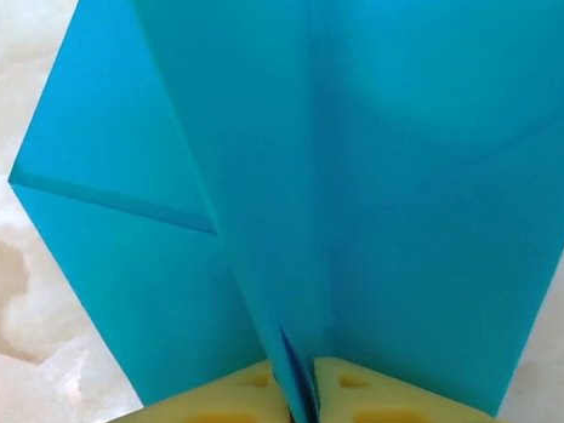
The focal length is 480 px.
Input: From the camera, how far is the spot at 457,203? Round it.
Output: 9 centimetres
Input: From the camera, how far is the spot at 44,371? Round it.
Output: 10 centimetres
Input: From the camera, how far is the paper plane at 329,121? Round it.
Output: 9 centimetres
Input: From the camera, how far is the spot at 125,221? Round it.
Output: 10 centimetres
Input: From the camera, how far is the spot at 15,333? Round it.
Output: 10 centimetres
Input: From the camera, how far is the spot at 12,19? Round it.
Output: 10 centimetres
